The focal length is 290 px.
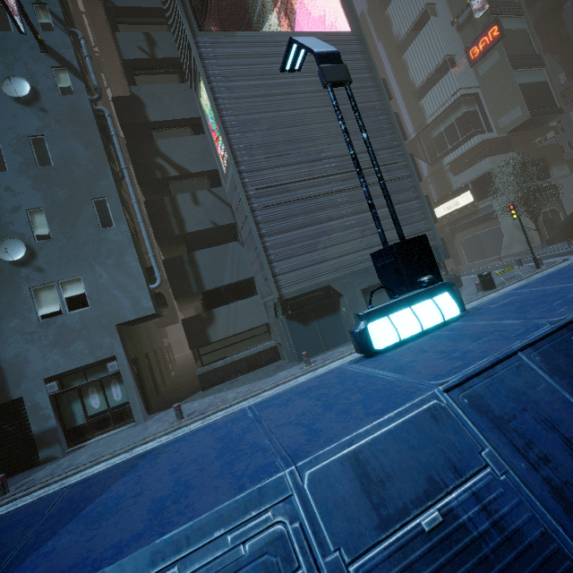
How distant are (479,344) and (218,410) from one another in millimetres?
9256

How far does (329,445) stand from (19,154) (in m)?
15.8

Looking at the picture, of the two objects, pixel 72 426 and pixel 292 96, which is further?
pixel 292 96

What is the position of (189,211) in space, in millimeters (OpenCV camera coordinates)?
(-4871, -3749, 14367)

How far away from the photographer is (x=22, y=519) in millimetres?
1757

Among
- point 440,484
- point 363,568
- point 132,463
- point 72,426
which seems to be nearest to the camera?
point 363,568

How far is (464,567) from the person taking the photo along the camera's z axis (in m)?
1.14

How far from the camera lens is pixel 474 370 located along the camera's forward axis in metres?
1.75

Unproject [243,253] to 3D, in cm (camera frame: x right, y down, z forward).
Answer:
(-225, -169, 1484)

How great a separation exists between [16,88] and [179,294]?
10.4 m

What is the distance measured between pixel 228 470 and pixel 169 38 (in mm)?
20833

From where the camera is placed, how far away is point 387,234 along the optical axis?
1398 centimetres

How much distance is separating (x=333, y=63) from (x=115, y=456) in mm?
11209

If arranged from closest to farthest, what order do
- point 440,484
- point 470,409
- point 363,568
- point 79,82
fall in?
point 363,568 < point 440,484 < point 470,409 < point 79,82

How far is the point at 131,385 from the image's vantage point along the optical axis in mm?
11234

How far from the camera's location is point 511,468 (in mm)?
1389

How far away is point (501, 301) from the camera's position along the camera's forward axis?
318 cm

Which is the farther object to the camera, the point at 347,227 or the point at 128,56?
the point at 128,56

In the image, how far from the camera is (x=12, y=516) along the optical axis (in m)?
1.86

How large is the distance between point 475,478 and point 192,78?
1830 centimetres

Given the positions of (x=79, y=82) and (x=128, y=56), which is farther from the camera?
(x=128, y=56)

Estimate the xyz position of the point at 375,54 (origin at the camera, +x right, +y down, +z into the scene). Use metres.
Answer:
(11.77, -30.69, 37.84)

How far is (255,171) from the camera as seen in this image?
1246 cm
